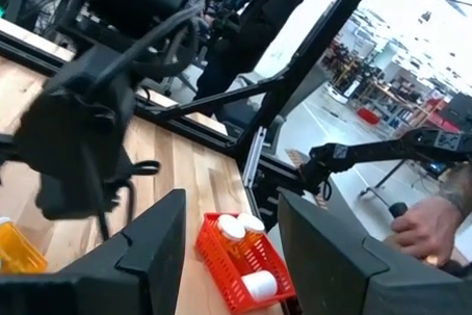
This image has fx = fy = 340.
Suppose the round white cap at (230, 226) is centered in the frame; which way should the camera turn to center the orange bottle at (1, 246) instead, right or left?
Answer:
left
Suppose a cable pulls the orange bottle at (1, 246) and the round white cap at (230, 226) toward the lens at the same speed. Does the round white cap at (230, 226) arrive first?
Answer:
no
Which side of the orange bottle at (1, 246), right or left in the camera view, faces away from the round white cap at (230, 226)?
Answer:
left
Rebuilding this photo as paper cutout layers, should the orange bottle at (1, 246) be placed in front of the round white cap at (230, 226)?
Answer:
yes
